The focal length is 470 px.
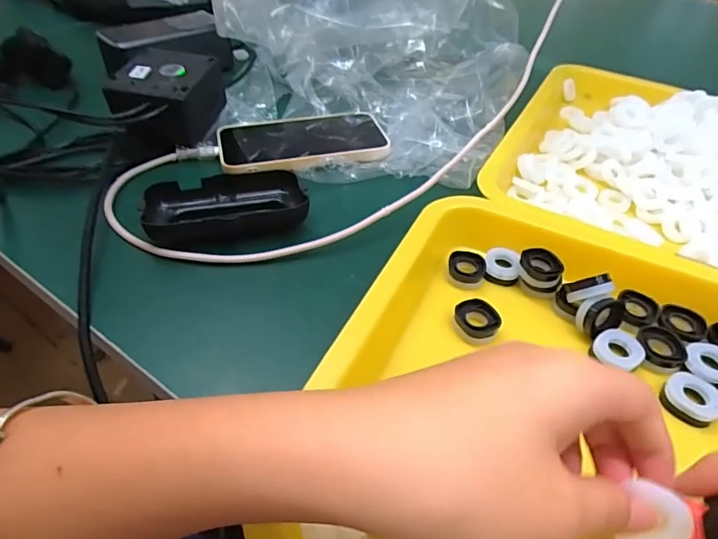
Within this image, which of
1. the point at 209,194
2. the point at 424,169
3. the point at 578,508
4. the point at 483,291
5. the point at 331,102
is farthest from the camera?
the point at 331,102

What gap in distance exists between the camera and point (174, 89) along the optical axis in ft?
1.202

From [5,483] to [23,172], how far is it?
29.0 cm

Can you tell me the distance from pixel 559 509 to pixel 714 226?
323 mm

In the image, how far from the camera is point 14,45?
1.483 ft

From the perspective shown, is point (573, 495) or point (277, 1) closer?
point (573, 495)

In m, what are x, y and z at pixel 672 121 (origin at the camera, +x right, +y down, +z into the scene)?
(0.271, -0.128, 0.405)

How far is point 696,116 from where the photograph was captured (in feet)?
1.344

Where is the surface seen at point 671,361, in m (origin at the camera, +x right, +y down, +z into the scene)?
(0.175, 0.052, 0.262)

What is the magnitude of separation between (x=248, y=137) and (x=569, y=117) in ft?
1.137

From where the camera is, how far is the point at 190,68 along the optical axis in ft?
1.285

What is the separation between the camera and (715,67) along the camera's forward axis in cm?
102.0

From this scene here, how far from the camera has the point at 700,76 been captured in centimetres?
104.9

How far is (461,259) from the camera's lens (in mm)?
312

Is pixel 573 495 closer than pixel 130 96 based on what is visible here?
Yes

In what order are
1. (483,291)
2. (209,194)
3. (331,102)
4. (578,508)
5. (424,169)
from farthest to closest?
(331,102)
(424,169)
(209,194)
(483,291)
(578,508)

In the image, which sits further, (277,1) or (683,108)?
(277,1)

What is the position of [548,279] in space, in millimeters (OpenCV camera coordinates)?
(121, 6, 300)

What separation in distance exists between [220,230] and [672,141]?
1.238 feet

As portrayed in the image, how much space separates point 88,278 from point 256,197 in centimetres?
12.4

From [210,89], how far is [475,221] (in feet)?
0.820

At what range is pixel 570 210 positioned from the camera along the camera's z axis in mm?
364

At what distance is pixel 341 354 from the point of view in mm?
230
